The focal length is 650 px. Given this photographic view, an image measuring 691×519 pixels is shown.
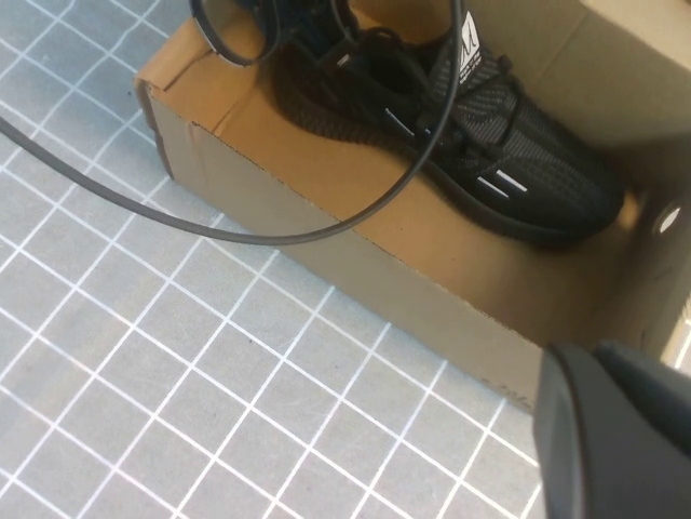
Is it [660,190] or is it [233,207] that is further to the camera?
[660,190]

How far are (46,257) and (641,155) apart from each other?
424mm

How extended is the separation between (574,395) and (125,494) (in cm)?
38.2

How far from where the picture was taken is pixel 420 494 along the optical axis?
43.3 centimetres

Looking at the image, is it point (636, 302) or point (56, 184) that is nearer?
point (636, 302)

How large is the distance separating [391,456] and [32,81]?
0.375 meters

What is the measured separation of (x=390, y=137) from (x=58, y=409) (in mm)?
294

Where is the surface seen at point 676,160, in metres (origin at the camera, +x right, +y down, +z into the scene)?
(0.234, -0.073, 0.451)

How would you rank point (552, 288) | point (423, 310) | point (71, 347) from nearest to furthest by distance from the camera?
point (423, 310), point (71, 347), point (552, 288)

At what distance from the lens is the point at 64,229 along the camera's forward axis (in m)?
0.456

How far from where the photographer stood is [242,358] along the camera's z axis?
445 mm

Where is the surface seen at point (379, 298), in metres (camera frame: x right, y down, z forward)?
(0.029, 0.021, 0.425)

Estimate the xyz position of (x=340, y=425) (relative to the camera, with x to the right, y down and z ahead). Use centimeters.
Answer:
(0.3, 10.7, 43.9)

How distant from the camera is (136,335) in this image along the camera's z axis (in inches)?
17.39

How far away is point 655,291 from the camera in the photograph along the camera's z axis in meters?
0.395

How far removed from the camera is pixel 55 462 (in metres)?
0.414

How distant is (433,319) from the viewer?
0.395m

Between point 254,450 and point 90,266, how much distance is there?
6.65 inches

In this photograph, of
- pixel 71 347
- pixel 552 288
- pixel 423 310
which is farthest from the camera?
pixel 552 288

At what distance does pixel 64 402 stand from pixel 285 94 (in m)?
0.266

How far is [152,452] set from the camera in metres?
0.422

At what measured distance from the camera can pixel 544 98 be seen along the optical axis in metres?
0.480
